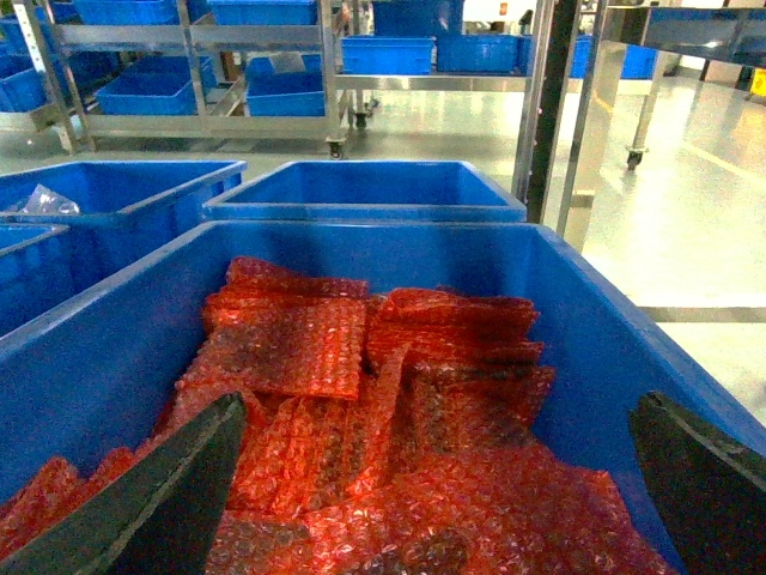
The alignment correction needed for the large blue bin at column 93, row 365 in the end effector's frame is 0.19 m to the left and 0.11 m down.
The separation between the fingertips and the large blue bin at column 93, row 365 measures 0.27 m.
